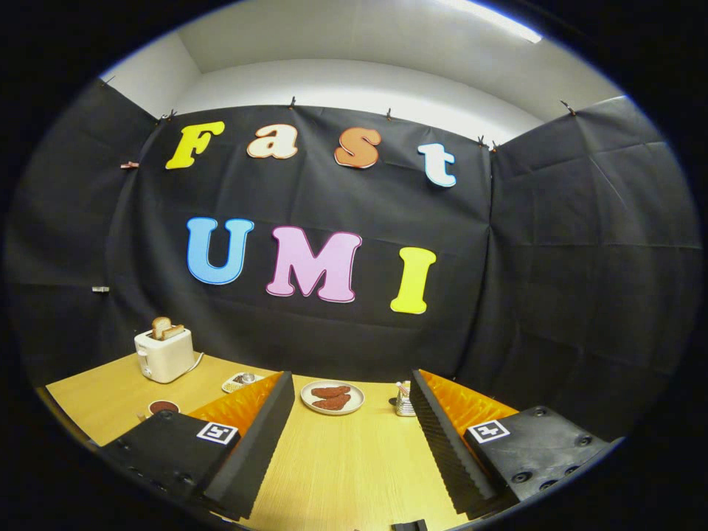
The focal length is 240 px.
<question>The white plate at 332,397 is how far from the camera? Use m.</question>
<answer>Maybe 0.650 metres.</answer>
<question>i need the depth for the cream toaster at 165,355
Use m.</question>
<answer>Its depth is about 0.512 metres.</answer>
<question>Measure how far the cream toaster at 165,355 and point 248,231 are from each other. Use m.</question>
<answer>Somewhere around 0.623 metres.</answer>
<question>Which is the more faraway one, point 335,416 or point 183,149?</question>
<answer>I'd go with point 183,149.</answer>
